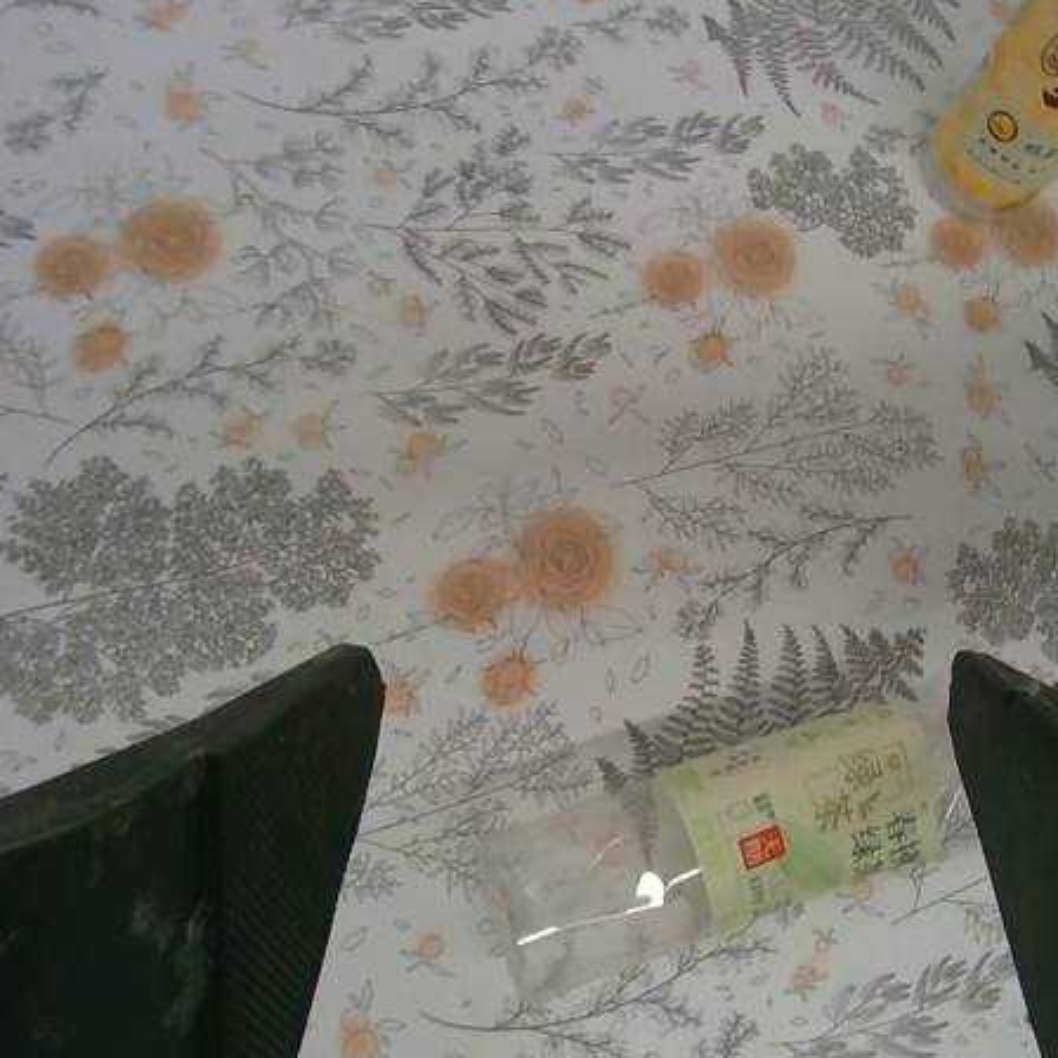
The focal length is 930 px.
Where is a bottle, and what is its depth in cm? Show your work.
Pixel: (605, 884)
Endpoints: (497, 924), (934, 765)
Span in the image = sqrt((934 - 497)**2 + (924 - 765)**2) = 465 px
Actual span ~ 17.1 cm
Distance from the camera = focal length * actual span / span in the image = 930 * 17.1 / 465 = 34.2 cm
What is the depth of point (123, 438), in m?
0.380
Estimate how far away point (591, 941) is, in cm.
32.0
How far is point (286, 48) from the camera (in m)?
0.426
